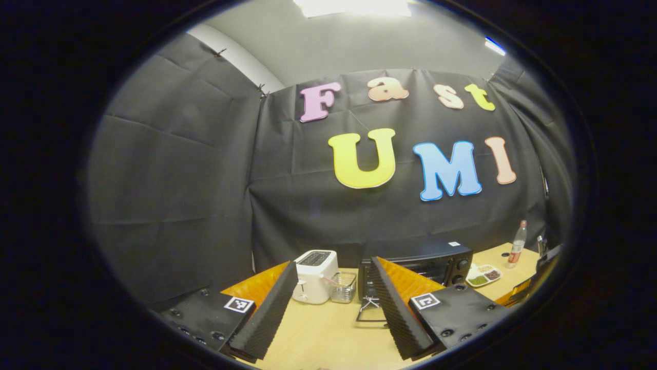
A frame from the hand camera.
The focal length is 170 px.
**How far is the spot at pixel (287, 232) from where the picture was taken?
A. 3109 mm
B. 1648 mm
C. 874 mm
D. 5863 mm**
C

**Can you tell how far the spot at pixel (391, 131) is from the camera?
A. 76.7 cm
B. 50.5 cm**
A

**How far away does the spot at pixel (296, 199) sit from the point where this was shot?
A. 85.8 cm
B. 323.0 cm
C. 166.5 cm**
A

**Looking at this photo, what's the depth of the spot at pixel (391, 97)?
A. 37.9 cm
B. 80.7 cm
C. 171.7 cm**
B

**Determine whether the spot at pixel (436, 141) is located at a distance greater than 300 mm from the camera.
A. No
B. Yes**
B

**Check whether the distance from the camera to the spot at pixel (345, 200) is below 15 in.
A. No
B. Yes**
A

